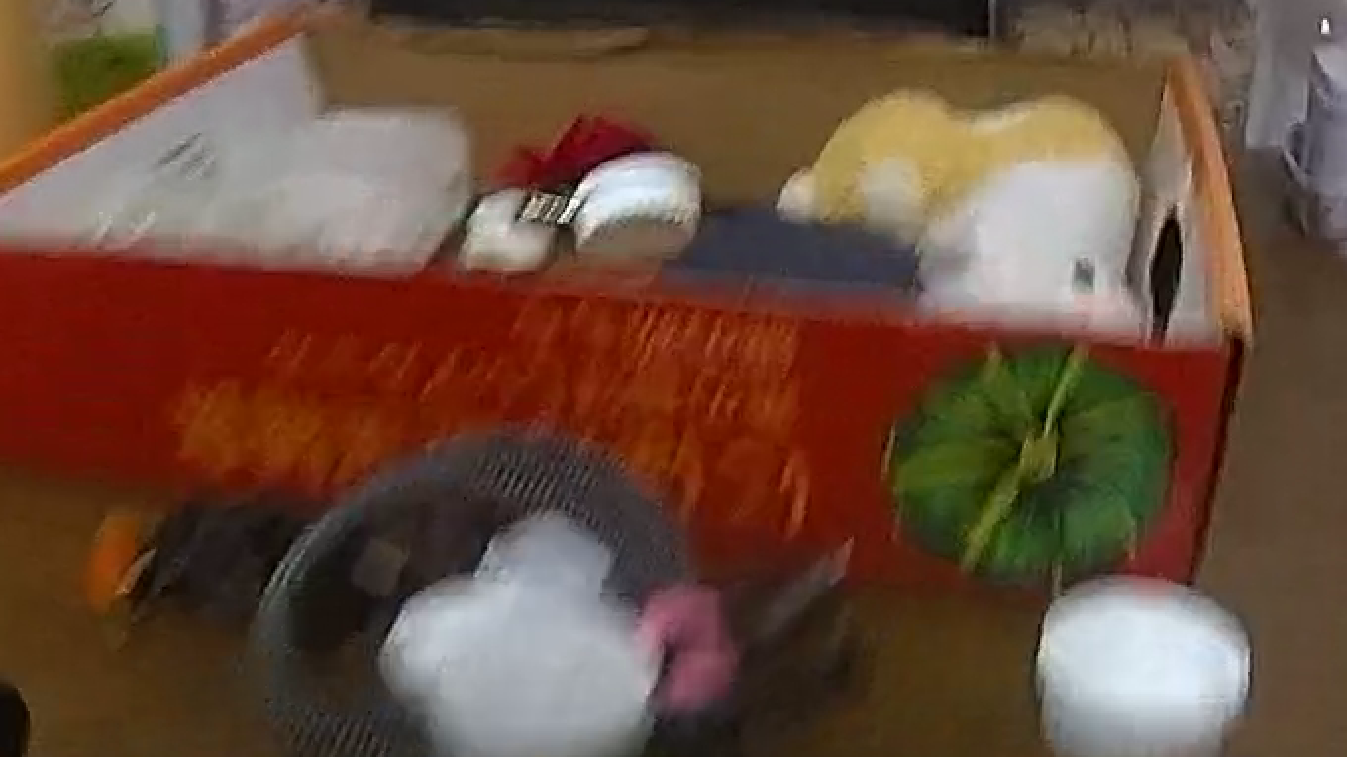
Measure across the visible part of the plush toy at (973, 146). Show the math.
True size: about 10.3 cm
Edge pixels: (781, 203), (1093, 112)
Size in pixels = sqrt((1093 - 781)^2 + (203 - 112)^2) = 325 px
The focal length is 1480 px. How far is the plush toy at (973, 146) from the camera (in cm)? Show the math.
Distance from the camera = focal length * true size / size in pixels = 1480 * 10.3 / 325 = 46.9 cm
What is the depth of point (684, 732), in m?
0.256
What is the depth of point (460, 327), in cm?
30.8
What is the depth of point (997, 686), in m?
0.295
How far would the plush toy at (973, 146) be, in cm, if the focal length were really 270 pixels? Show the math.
Distance from the camera = focal length * true size / size in pixels = 270 * 10.3 / 325 = 8.6 cm
